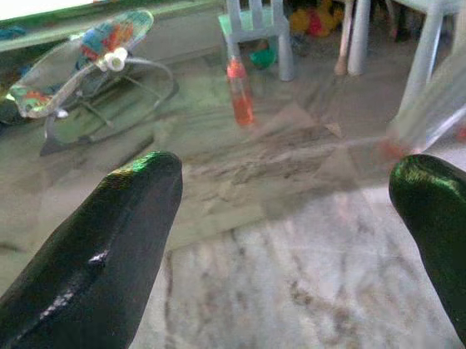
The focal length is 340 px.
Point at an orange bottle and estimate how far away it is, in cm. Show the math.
Position in the image: (237, 76)
Endpoints: (233, 56), (247, 124)
Apparent size = √((247 - 233)² + (124 - 56)²) = 69 px
True size ≈ 27.3 cm
Distance from the camera = focal length × true size / apparent size = 340 × 27.3 / 69 = 134.5 cm
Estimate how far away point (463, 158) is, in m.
1.129
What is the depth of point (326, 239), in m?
0.926
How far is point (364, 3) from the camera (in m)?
1.399
